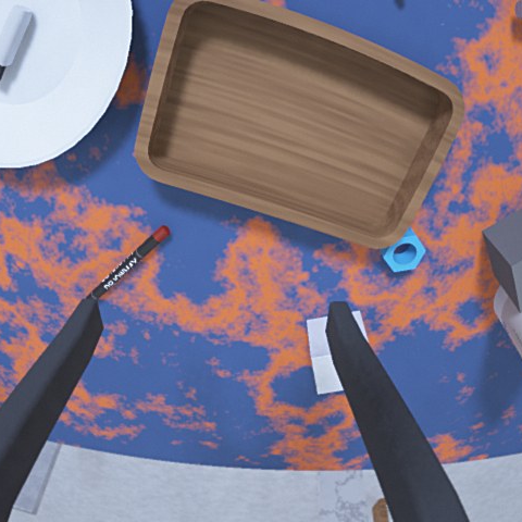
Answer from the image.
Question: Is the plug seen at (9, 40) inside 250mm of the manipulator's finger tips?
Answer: Yes

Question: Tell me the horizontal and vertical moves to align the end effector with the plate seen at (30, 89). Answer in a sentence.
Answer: Translate 119mm left and 67mm up.

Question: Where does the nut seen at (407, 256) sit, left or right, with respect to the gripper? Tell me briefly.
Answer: Right, judging by the image.

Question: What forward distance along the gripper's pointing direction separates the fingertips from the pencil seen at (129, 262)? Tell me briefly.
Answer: 122mm from the fingertips.

